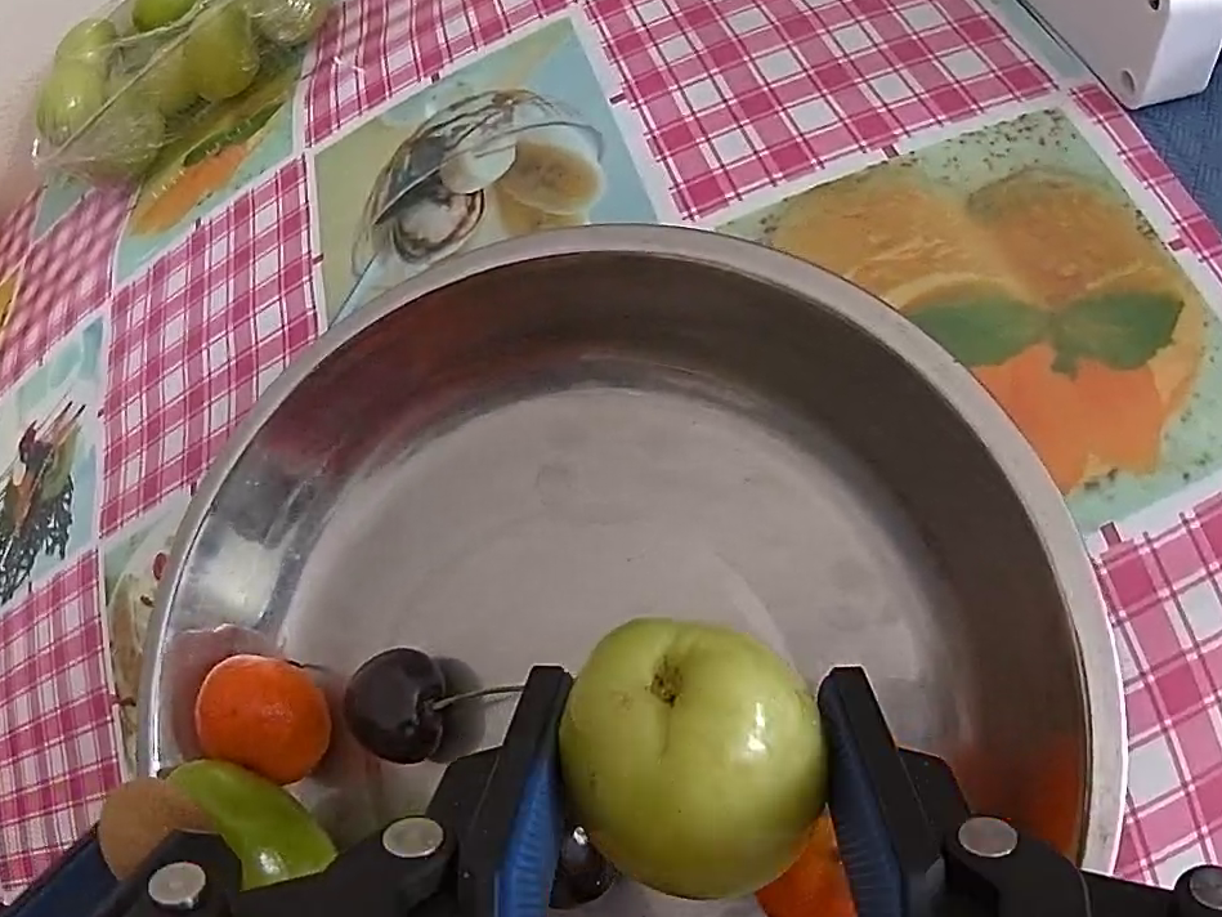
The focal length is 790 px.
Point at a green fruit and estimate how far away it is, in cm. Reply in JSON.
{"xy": [689, 738], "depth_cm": 9.3}
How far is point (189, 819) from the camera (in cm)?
13.0
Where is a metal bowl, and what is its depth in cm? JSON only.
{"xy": [560, 435], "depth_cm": 20.3}
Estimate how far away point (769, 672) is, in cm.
9.9
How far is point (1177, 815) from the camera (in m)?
0.138
